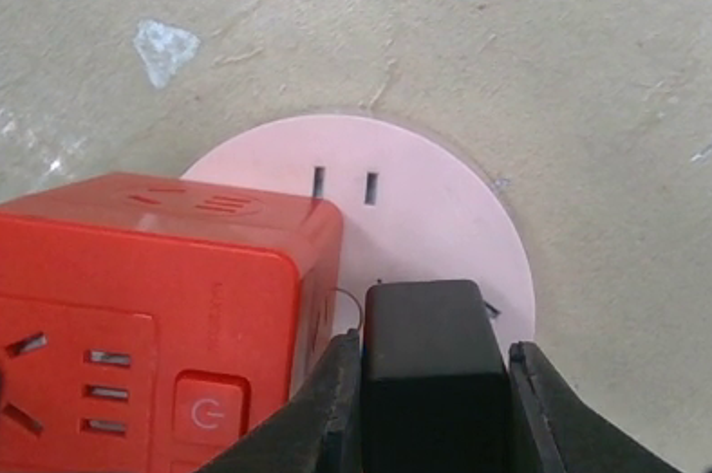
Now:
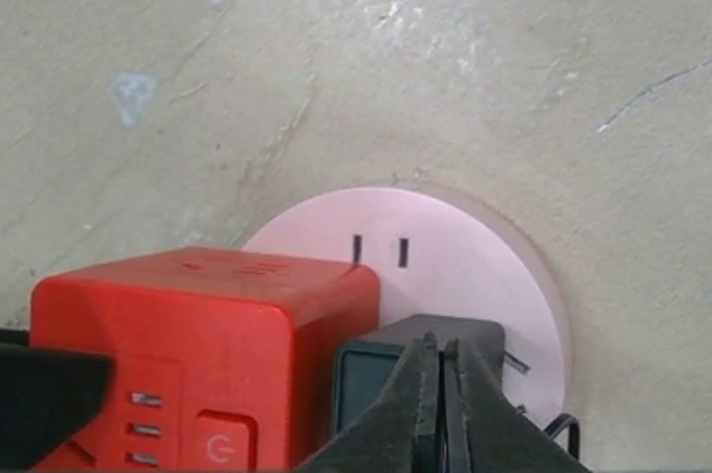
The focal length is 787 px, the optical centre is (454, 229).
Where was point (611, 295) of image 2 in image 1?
[680, 322]
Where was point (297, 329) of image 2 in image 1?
moved
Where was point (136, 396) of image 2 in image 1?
moved
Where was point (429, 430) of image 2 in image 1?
on the gripper
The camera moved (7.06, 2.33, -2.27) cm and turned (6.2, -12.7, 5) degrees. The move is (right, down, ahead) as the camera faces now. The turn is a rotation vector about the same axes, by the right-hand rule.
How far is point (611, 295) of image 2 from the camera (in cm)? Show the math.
In image 1: (680, 322)
Lens distortion: small
Corrected for the turn = (680, 322) rotated by (-6.2, 12.7, -5) degrees = (904, 393)
Parallax in x = 904 - 611 = 293 px
Pixels from centre = 904 - 454 = 450 px
Depth = (focal length · move right - pixels from centre · move ahead) / parallax = (787 · 7.06 - 450 · (-2.27)) / 293 = (5556.22 - (-1021.5)) / 293 = 6577.72 / 293 = 22.4 cm
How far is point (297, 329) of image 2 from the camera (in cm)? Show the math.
In image 1: it moved, so can't triangulate
Depth ≈ 15.2 cm
